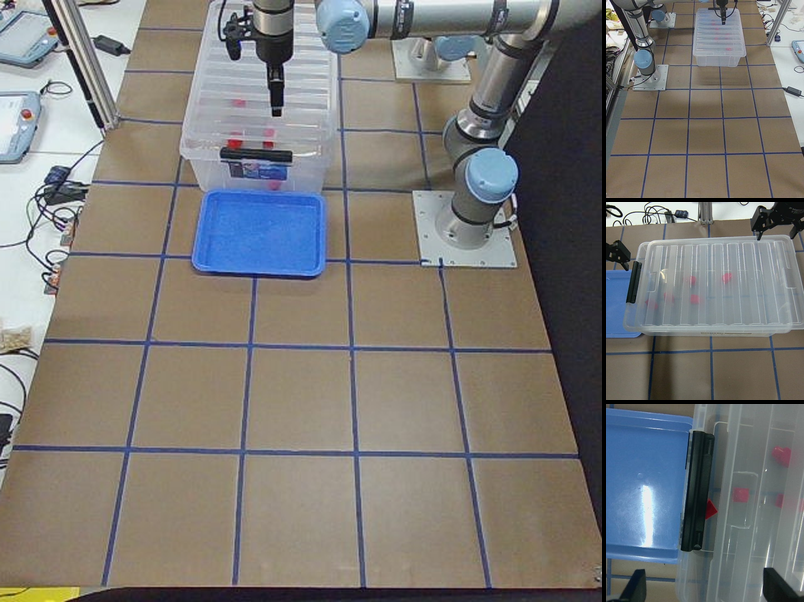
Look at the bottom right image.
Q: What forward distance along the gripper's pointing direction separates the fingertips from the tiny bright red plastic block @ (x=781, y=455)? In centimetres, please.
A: 29.3 centimetres in the pointing direction.
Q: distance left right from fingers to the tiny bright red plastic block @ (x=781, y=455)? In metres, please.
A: Roughly 0.197 metres right.
